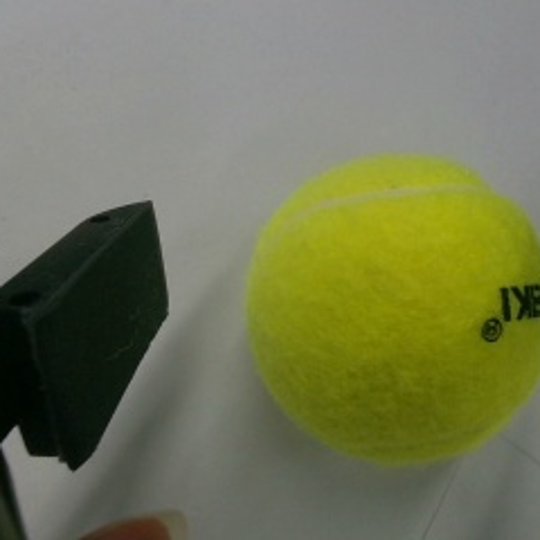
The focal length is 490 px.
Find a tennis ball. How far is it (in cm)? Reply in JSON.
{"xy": [401, 311], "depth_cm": 7.9}
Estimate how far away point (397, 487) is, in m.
0.129
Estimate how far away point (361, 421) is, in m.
0.085
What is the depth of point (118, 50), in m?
0.153
